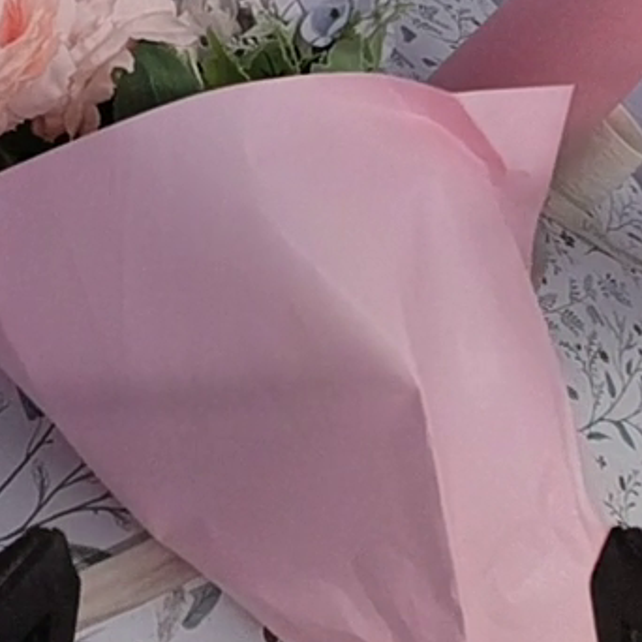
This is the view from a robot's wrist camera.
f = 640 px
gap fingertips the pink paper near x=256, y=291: 8.2 cm
